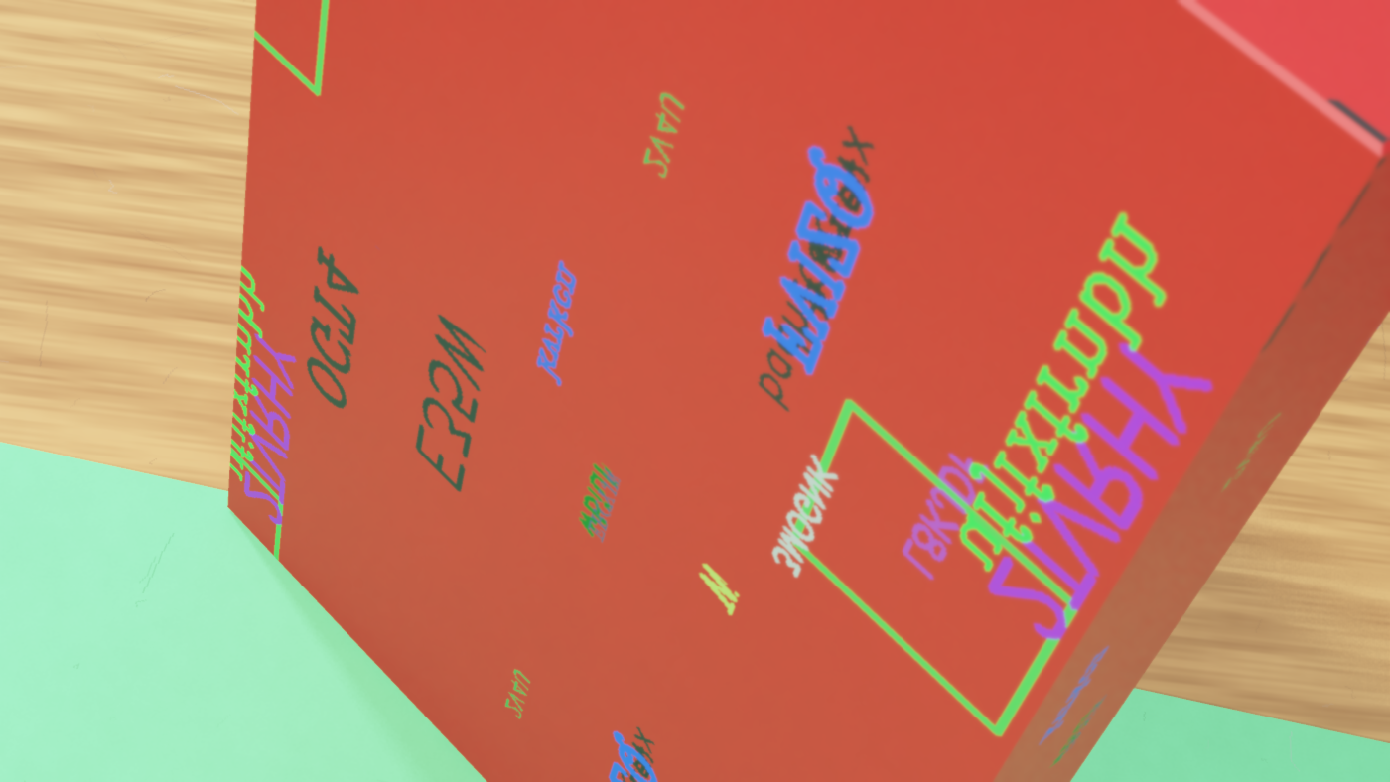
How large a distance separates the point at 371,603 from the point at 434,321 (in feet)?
0.332

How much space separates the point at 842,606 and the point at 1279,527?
0.837 ft

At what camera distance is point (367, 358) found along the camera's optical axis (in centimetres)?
43.1

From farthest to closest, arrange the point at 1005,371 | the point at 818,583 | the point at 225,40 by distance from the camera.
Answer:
the point at 225,40
the point at 818,583
the point at 1005,371

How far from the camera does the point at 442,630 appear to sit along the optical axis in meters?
0.466

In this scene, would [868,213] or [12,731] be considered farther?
[12,731]

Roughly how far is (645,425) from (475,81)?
2.46 inches

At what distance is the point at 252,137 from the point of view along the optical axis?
0.421m

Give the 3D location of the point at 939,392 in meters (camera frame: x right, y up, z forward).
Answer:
(0.034, 0.000, 0.312)

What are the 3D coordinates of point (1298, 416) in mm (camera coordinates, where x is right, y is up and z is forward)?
(86, -4, 323)

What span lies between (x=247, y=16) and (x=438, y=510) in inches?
9.01

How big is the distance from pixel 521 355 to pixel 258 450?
12.0cm

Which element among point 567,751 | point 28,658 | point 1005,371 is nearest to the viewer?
point 1005,371

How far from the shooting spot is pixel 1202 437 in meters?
0.280

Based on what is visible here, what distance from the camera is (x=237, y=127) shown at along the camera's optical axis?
0.592 meters

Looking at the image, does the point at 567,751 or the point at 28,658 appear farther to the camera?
the point at 28,658

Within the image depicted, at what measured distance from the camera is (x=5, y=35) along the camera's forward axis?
596 mm

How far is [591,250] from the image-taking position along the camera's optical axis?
35.8 centimetres

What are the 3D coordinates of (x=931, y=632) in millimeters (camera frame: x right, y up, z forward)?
(36, -37, 341)

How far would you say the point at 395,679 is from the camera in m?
0.495

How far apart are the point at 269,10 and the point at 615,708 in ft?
0.472

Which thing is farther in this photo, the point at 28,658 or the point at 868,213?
the point at 28,658

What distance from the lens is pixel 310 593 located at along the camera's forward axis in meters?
0.507
